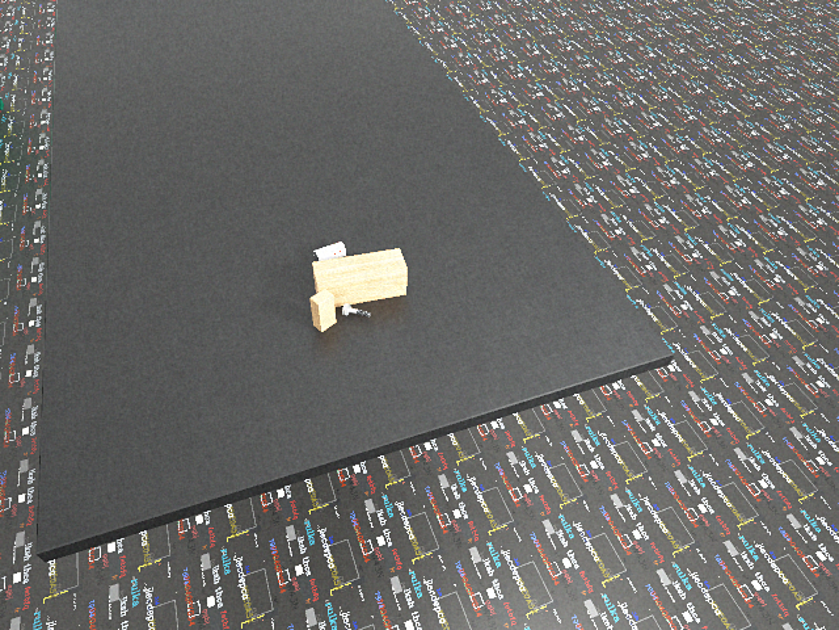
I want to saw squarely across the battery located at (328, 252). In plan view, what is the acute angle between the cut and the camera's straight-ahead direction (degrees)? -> 31
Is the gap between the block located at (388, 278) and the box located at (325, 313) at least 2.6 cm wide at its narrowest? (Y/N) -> N.
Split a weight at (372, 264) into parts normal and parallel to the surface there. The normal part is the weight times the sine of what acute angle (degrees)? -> 90
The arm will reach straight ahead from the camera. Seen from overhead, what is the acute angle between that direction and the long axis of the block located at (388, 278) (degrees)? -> 71
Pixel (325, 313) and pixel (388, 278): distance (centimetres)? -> 11.5
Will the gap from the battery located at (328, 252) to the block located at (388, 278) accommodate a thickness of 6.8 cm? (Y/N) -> N.
